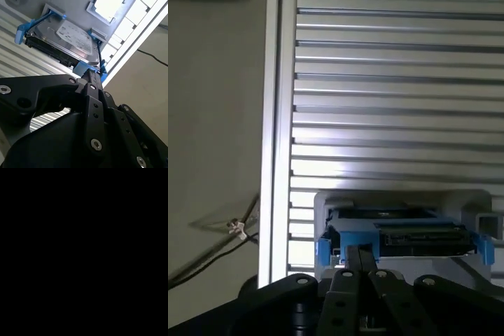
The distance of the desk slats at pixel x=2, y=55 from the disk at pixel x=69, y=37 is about 23 cm.
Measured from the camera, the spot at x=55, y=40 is 17 cm away.
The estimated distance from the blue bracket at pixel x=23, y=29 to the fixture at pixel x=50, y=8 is 13 cm.
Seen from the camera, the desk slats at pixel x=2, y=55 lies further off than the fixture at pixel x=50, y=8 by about 9 cm.
